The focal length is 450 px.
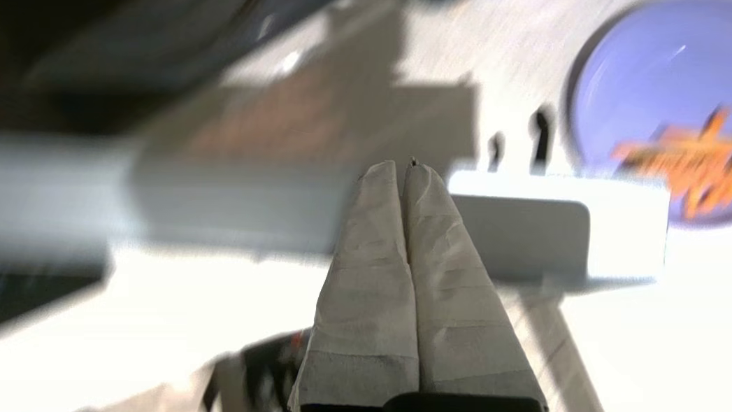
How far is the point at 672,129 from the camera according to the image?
380 millimetres

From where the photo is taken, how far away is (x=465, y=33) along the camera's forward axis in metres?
0.395

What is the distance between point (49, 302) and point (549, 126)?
0.505 metres

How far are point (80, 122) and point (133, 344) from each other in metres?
0.225

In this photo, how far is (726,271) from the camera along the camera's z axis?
0.401 metres

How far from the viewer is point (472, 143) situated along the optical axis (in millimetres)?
401

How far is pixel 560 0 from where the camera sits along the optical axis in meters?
0.385

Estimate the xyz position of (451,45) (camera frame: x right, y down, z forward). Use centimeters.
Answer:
(7.5, -14.2, 39.7)

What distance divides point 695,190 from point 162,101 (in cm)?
48.5

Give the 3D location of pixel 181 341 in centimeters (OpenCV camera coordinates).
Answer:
(-17.9, 13.1, 43.2)

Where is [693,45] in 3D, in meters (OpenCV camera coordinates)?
(0.270, -0.132, 0.374)

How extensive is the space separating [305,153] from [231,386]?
23.6 centimetres

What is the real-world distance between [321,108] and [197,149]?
12.8 cm

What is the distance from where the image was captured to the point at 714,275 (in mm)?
402

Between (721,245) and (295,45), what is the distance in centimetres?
42.1

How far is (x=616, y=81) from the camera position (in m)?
0.380

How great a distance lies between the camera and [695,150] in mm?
379

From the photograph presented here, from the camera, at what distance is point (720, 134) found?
0.377m
